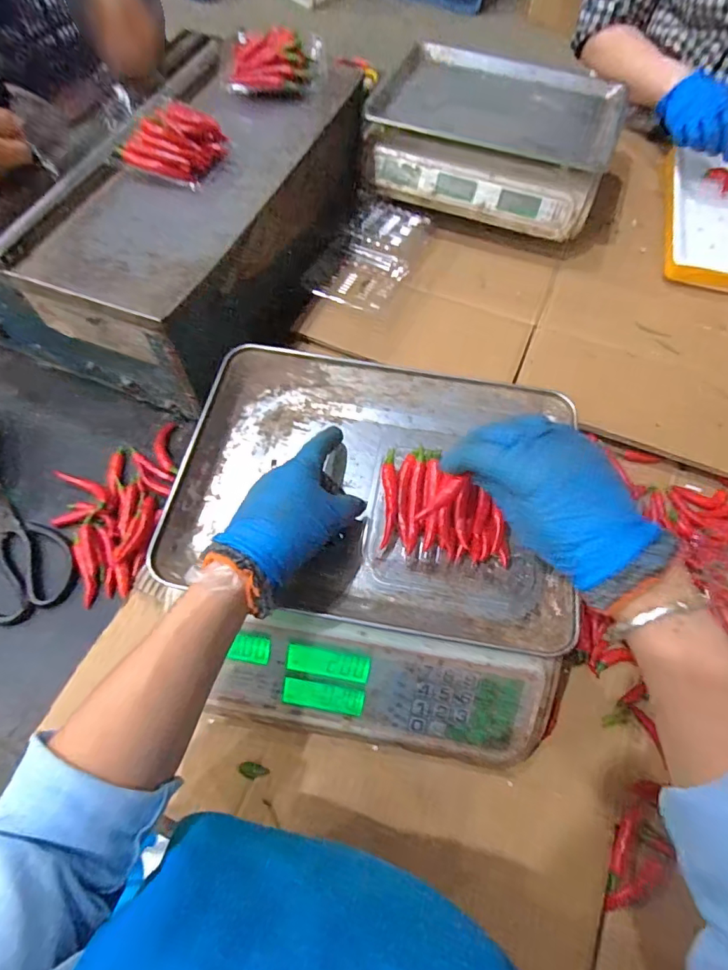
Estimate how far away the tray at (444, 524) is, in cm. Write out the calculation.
Endpoints: (369, 568), (544, 568)
Actual span ≈ 14.1 cm
Span in pixels = 544 - 369 = 175 px
Focal length ≈ 490 px
Depth = focal length * actual span / span in pixels = 490 * 14.1 / 175 = 39.5 cm
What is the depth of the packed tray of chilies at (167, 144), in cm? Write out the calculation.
Endpoints: (138, 122), (219, 164)
Actual span ≈ 9.8 cm
Span in pixels = sqrt((219 - 138)^2 + (164 - 122)^2) = 91 px
Depth = focal length * actual span / span in pixels = 490 * 9.8 / 91 = 52.8 cm
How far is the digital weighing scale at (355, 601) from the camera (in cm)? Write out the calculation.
Endpoints: (150, 577), (559, 577)
Actual span ≈ 37.4 cm
Span in pixels = 559 - 150 = 409 px
Depth = focal length * actual span / span in pixels = 490 * 37.4 / 409 = 44.8 cm
